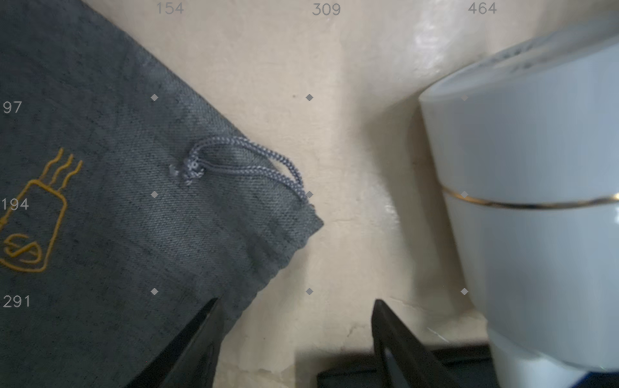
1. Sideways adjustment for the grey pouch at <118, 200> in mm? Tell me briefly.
Around 93 millimeters to the left.
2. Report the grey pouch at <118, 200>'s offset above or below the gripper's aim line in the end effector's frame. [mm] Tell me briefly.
Nudge it 32 millimeters up.
